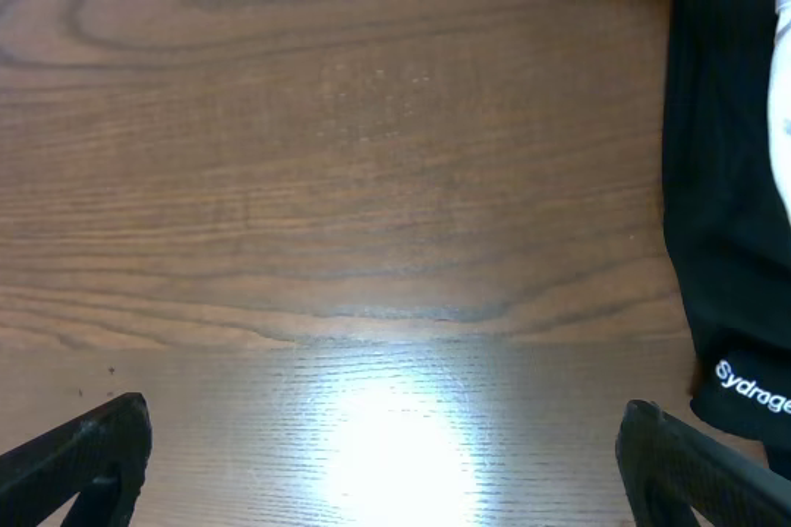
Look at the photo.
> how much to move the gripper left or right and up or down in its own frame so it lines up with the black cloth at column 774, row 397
Go 20.3 cm to the right and 9.5 cm down.
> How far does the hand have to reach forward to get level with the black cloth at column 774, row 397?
The black cloth at column 774, row 397 is 12.3 cm ahead.
